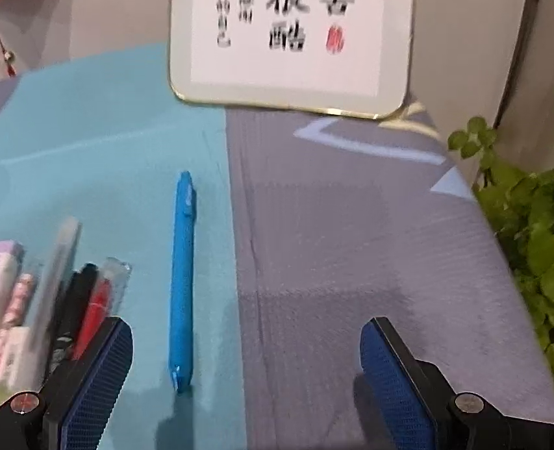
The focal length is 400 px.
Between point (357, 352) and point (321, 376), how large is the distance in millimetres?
21

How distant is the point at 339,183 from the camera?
0.822ft

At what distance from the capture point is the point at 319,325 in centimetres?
18.8

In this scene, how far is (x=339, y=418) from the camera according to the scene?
157 millimetres

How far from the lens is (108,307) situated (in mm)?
194

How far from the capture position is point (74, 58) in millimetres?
600

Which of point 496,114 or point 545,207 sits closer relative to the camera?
point 545,207

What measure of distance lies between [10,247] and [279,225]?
0.169m

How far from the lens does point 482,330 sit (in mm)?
179

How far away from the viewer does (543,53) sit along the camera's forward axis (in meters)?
0.622

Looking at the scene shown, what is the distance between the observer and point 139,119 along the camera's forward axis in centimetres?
31.0

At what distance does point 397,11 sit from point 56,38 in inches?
23.21

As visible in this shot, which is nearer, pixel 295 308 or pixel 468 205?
pixel 295 308

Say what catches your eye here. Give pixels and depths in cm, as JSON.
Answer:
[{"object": "bright blue pen", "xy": [180, 281], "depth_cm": 19.8}]

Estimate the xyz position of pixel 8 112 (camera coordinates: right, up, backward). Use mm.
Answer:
(-284, 120, -345)

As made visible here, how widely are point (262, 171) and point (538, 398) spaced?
8.35 inches

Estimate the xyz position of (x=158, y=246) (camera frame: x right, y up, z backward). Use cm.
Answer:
(-6.8, -1.2, -22.3)
